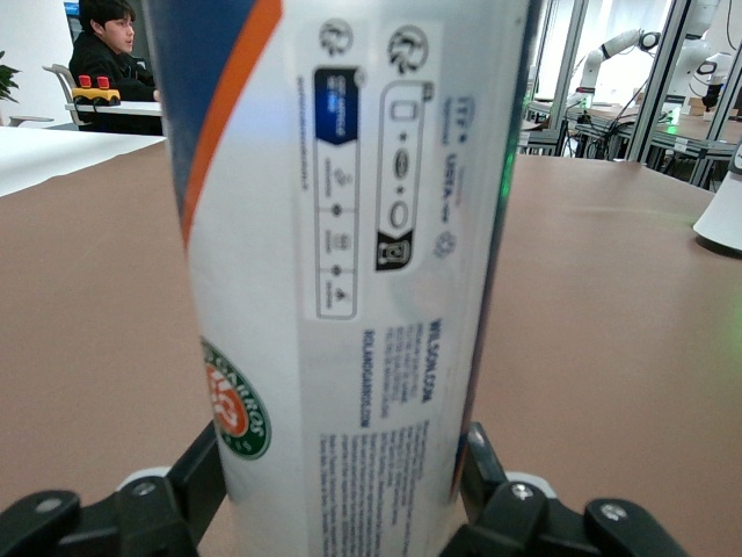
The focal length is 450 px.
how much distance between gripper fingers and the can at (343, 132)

The can at (343, 132) is 0.13 m away.

